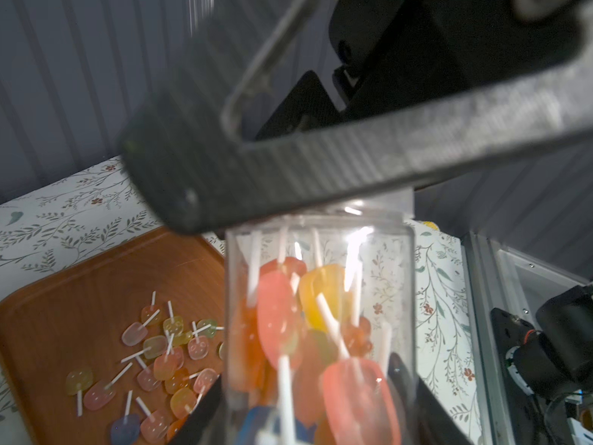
The camera's distance to the point at (x=556, y=259) comes out to fifty-four centimetres.
Of the point at (x=45, y=268) and the point at (x=44, y=370), the more remote from the camera is the point at (x=45, y=268).
The nearer to the camera, of the point at (x=479, y=362) and the point at (x=479, y=276), is the point at (x=479, y=362).
The distance from the camera to the point at (x=200, y=414) is seven centimetres.
The distance separating the point at (x=479, y=276) and the point at (x=479, y=362) is roughly nineteen centimetres.
From where the picture was taken, the point at (x=50, y=278) is about thirty-two centimetres away.
